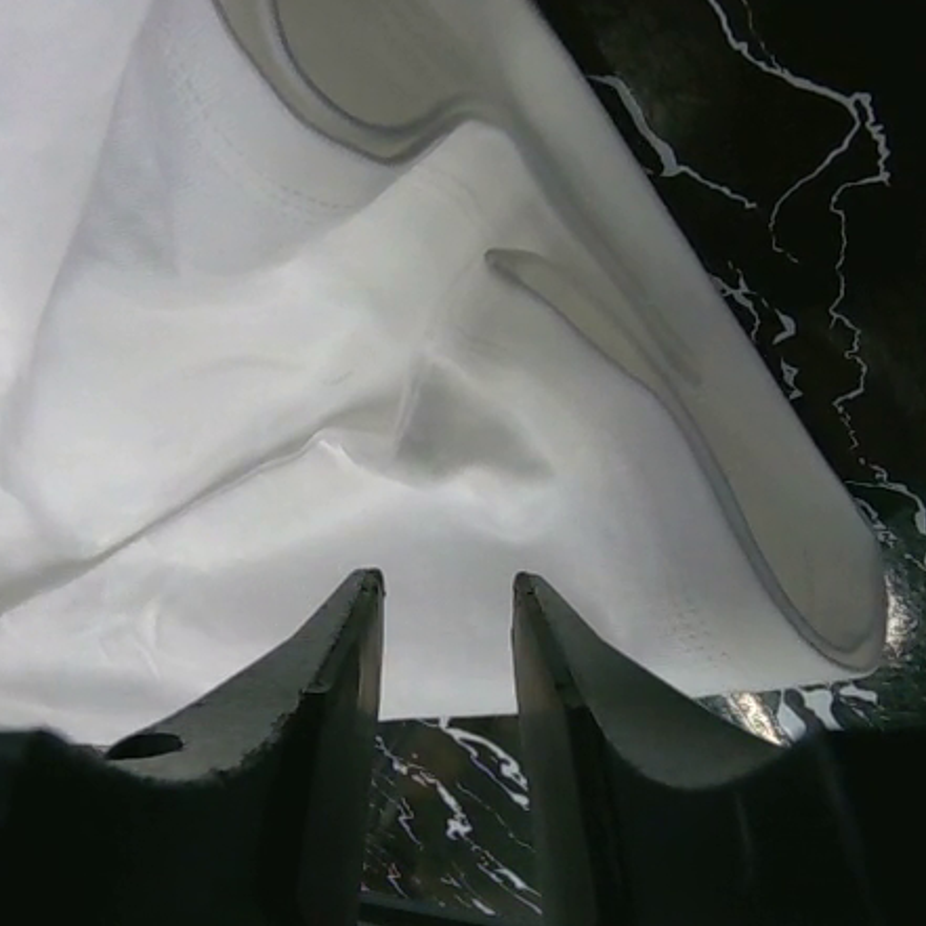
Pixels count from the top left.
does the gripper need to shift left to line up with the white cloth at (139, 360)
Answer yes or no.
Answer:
Yes
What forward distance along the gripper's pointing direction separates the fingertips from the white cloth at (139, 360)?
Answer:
2.7in
